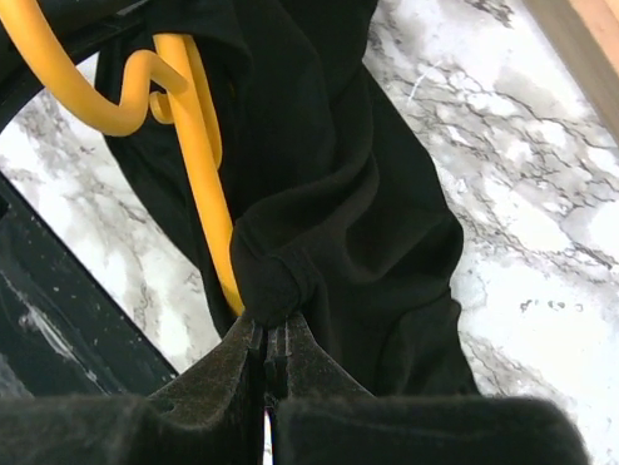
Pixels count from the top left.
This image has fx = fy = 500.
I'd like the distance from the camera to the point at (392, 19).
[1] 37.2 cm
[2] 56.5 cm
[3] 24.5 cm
1
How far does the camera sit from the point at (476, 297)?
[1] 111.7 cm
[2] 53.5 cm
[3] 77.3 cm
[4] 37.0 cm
4
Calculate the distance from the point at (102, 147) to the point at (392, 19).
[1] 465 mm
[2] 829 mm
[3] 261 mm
3
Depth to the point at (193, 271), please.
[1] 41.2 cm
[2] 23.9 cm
1
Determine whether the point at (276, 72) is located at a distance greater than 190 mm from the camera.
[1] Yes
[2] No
1
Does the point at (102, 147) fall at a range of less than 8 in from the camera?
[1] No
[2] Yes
1
